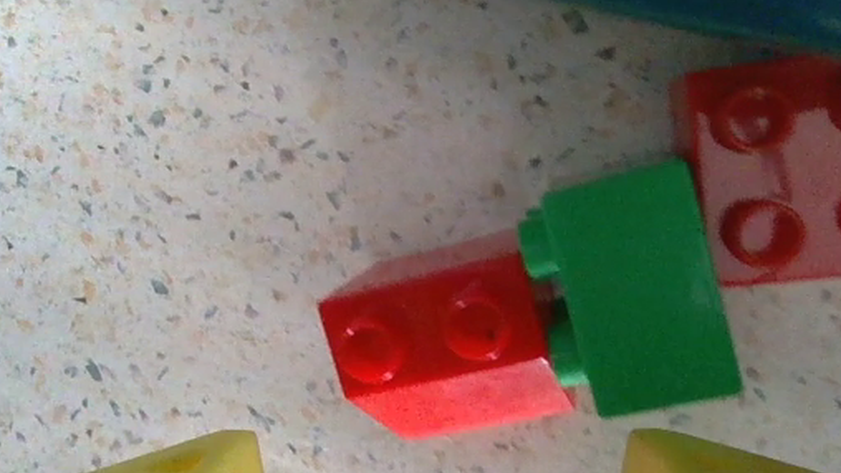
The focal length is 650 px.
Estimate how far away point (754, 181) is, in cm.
9.0
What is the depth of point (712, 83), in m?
0.090
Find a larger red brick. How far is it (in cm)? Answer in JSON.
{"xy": [826, 174], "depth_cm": 8.8}
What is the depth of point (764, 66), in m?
0.088
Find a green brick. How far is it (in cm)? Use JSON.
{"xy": [636, 288], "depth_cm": 8.4}
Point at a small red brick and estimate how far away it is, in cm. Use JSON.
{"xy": [437, 358], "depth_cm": 9.3}
